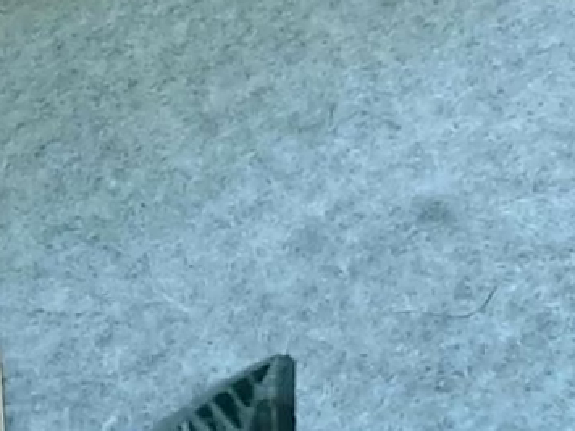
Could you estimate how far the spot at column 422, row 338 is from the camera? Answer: 18.8 cm
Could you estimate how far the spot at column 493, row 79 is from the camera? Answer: 22.9 cm
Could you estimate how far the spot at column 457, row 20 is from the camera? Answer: 24.8 cm
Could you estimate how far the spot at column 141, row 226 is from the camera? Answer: 24.3 cm
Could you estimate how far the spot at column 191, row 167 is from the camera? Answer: 25.0 cm
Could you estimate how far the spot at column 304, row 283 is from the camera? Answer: 20.9 cm
